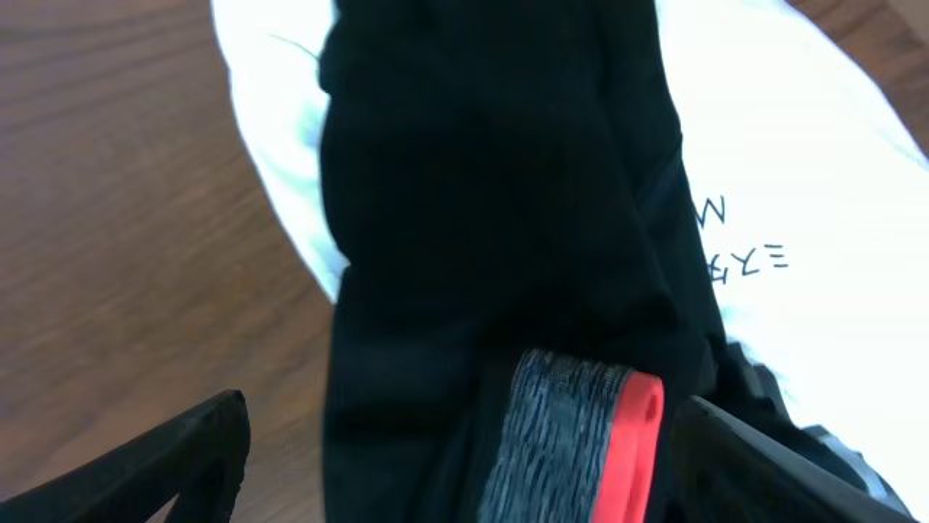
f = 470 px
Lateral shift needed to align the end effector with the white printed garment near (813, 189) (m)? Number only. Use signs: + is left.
-0.17
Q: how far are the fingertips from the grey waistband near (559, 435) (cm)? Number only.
6
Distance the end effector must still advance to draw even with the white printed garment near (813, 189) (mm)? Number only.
148
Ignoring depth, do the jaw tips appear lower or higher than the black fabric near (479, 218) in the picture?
lower
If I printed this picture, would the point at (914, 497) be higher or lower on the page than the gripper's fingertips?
lower
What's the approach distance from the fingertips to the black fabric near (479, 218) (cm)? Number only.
12
